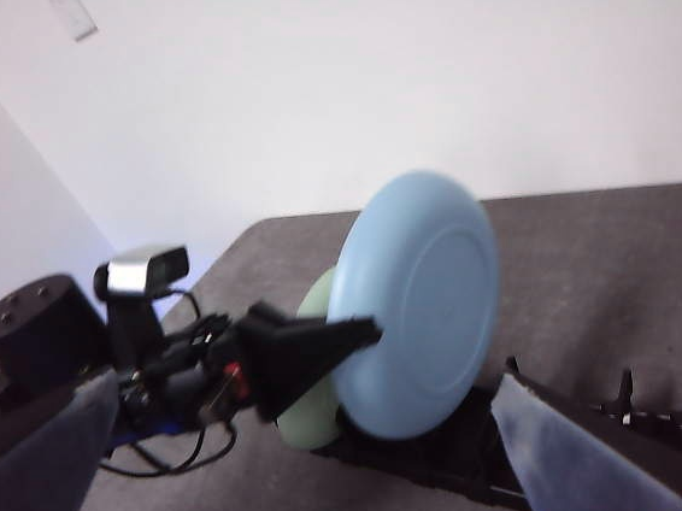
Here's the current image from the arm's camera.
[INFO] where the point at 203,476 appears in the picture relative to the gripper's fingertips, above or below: below
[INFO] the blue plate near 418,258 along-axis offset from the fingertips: 22 centimeters
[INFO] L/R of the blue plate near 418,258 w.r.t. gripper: right
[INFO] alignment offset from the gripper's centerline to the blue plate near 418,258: 7 centimeters right, then 5 centimeters down
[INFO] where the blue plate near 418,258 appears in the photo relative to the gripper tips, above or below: above
